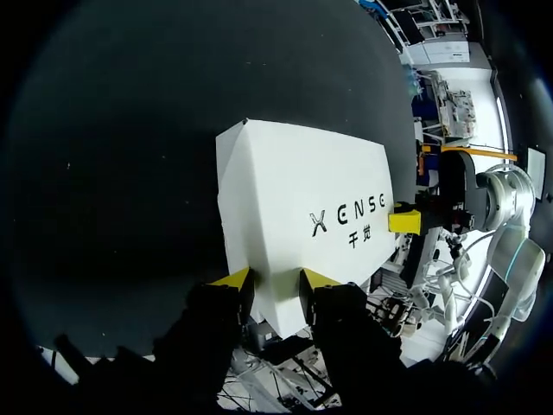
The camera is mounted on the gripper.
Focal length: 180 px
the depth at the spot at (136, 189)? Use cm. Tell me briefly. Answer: It's about 9.5cm away.
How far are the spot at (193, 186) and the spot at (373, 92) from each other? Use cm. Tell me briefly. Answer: approx 32.9cm
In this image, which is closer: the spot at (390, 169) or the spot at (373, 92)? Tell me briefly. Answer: The spot at (373, 92) is closer.
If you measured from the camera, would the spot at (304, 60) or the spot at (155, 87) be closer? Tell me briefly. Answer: The spot at (155, 87) is closer to the camera.
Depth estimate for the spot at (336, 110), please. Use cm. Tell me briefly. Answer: Roughly 19.6cm.
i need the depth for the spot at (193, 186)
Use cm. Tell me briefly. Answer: Roughly 12.0cm.
